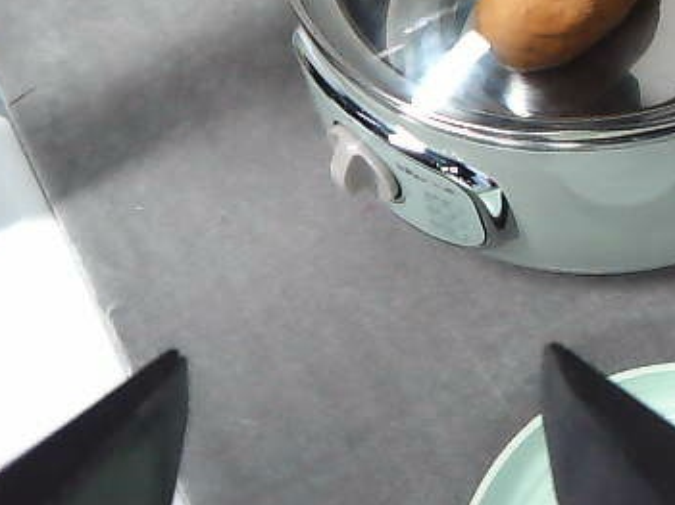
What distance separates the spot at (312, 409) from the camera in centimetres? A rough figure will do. 41
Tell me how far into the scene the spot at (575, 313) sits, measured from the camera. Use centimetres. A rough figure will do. 39
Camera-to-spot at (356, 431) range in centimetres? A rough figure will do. 40
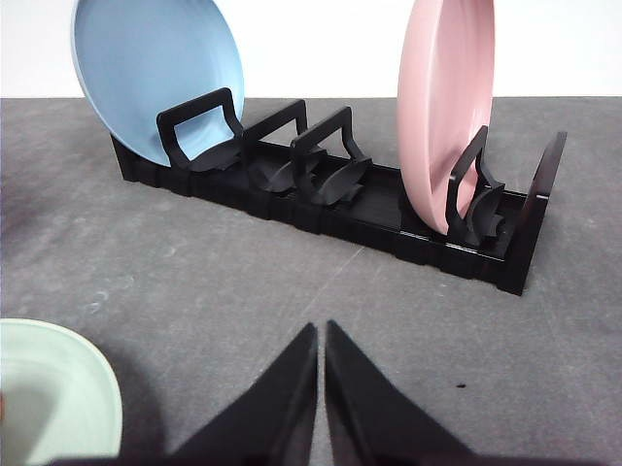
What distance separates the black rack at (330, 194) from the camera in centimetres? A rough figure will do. 39
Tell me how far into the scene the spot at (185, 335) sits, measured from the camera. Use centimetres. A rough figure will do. 28
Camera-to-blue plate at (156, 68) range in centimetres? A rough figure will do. 45
